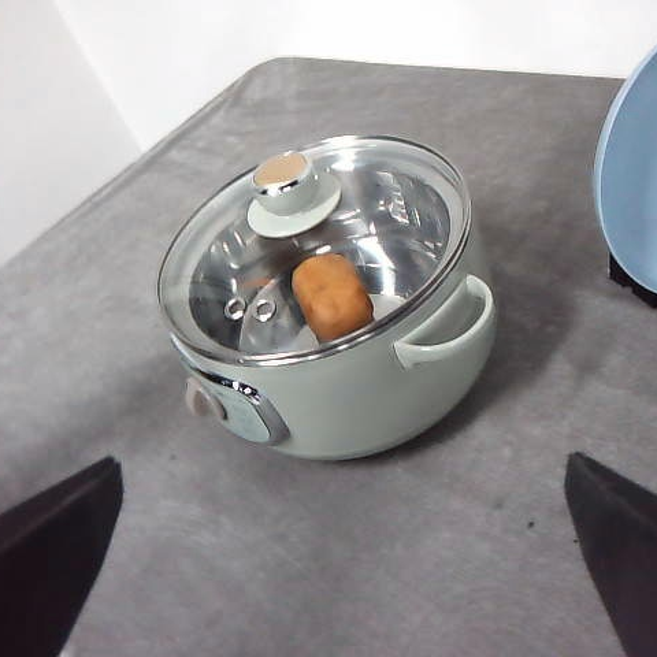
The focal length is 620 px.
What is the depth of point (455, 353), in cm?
37.2
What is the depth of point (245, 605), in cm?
42.5
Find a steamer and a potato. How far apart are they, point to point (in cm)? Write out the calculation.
Steamer: at (333, 342), depth ~ 37.7 cm
Potato: at (333, 296), depth ~ 46.8 cm
Difference in the image plane ~ 3.3 cm
Depth difference = 46.8 - 37.7 = 9.1 cm
Distance = sqrt(difference in the image plane**2 + depth difference**2) = sqrt(3.3**2 + 9.1**2) = 9.7 cm
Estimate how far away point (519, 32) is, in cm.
76.0
